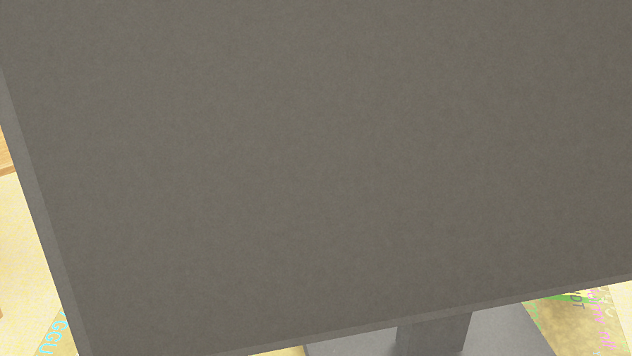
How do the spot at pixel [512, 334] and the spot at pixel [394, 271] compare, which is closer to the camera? the spot at pixel [394, 271]
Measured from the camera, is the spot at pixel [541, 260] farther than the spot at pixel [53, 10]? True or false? true
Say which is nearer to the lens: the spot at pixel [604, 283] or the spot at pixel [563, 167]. the spot at pixel [563, 167]
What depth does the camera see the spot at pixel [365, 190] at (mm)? roughly 399 mm
